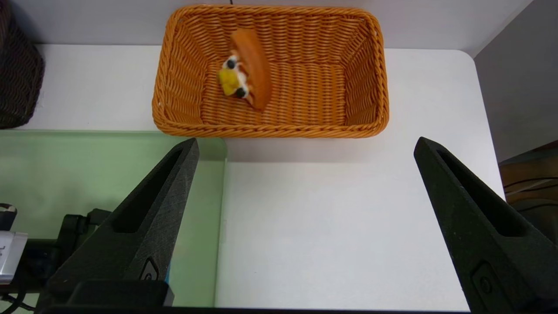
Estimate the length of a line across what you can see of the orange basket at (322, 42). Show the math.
Actual span ≈ 29.6 cm
Edges: (158, 70), (385, 73)
Span in the image = sqrt((385 - 158)^2 + (73 - 70)^2) = 227 px
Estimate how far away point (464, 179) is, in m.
0.093
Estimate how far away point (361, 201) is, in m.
0.404
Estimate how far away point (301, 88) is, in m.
0.450
